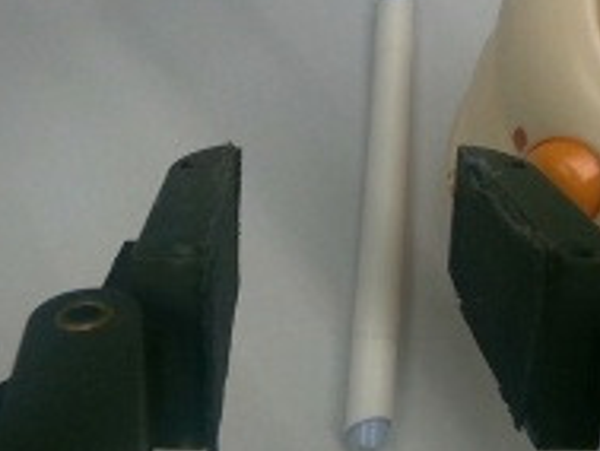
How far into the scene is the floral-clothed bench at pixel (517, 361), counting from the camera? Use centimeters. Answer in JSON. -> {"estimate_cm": null}
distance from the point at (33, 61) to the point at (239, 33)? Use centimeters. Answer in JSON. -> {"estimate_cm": 7.3}
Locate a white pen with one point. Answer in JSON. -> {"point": [379, 211]}
